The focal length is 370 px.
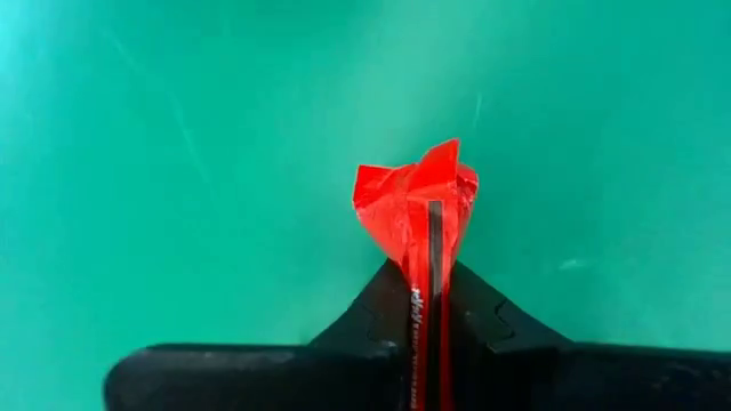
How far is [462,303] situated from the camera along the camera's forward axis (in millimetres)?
72

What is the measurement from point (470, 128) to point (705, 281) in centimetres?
9.7

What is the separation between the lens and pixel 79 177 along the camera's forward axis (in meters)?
0.156

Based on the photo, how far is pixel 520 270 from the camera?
134mm

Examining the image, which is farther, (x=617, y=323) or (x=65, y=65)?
(x=65, y=65)

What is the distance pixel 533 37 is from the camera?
12.8 cm

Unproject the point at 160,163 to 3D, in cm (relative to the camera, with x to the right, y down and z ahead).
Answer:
(-8.5, -1.8, 15.0)

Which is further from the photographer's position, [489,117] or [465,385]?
[489,117]

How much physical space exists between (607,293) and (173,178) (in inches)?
6.75

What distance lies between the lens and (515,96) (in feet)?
0.428

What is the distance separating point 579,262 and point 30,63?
0.235 m

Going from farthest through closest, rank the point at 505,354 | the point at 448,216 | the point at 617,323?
the point at 617,323 → the point at 448,216 → the point at 505,354

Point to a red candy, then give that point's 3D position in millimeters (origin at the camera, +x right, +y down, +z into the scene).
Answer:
(416, 206), at (12, -1, 95)

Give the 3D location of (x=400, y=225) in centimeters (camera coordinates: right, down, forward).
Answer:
(0.8, 0.4, 9.7)

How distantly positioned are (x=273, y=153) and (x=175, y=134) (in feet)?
0.139

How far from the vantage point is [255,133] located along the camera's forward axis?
5.67 inches

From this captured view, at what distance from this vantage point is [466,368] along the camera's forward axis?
62 millimetres

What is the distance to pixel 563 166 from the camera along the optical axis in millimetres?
130
